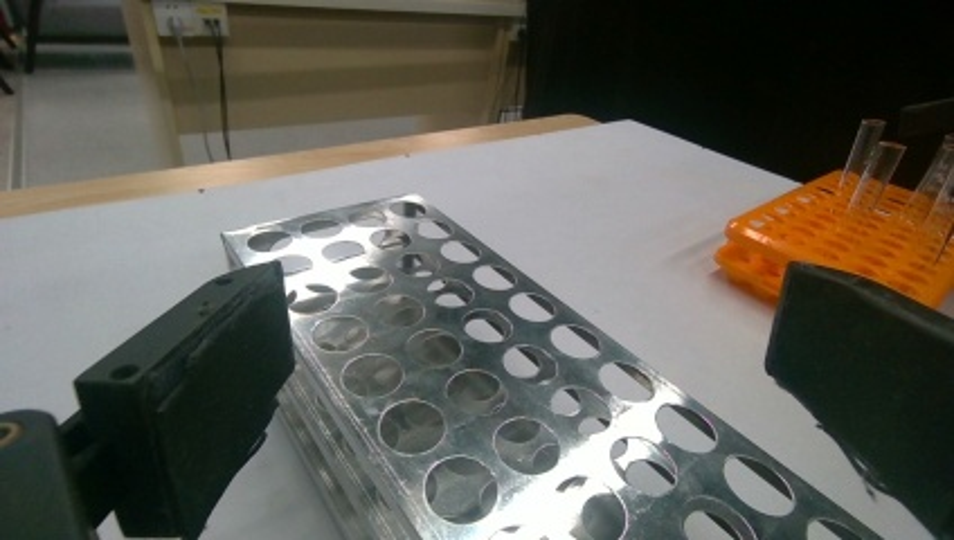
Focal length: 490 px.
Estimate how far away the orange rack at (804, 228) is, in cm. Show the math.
True span ≈ 16.4 cm
Opposite edges: (726, 233), (942, 241)
Apparent span = √((942 - 726)² + (241 - 233)²) = 216 px
Depth = focal length · true span / apparent span = 490 · 16.4 / 216 = 37.2 cm
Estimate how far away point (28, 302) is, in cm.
26.4
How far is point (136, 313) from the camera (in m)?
0.27
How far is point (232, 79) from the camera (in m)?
1.42
